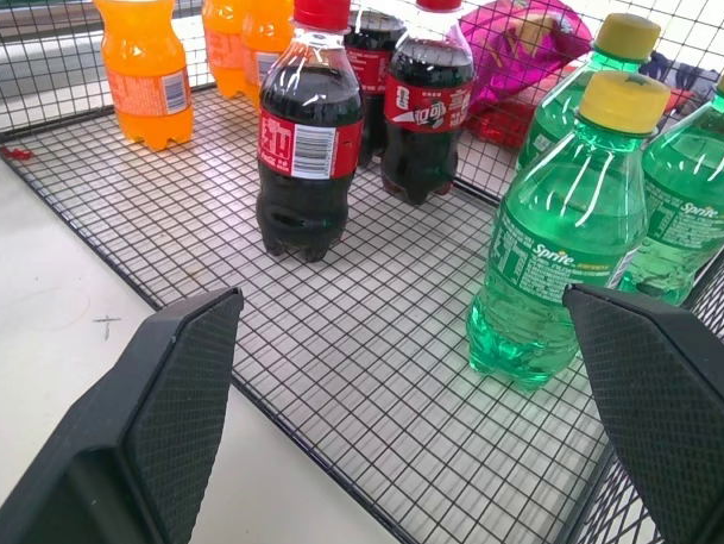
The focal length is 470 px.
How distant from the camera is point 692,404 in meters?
0.07

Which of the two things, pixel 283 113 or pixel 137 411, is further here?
pixel 283 113

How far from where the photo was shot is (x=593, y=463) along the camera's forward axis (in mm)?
236

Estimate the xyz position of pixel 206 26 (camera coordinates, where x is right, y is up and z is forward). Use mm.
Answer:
(-150, 236, 451)

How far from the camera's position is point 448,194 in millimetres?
409

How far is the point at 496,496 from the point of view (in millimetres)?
219

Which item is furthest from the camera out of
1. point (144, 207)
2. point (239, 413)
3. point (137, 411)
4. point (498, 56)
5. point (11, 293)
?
point (498, 56)

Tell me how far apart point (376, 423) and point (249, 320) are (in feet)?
0.32

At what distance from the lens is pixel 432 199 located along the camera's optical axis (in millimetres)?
399

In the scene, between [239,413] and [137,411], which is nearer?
[137,411]

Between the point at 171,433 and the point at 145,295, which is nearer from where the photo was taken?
the point at 171,433

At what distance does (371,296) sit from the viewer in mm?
308

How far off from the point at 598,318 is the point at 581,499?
173 millimetres

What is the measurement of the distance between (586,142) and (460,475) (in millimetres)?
160

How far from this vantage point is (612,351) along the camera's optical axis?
0.280ft

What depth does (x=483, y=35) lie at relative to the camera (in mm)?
464

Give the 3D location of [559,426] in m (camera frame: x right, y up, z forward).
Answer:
(0.106, -0.083, 0.252)

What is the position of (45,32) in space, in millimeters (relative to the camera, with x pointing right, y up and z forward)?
(-304, 230, 451)

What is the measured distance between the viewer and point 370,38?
13.53 inches

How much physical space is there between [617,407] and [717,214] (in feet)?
0.74

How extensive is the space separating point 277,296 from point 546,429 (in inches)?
6.80

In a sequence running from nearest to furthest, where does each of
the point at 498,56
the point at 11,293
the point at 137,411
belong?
the point at 137,411 → the point at 11,293 → the point at 498,56

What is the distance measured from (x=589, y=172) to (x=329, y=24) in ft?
0.50
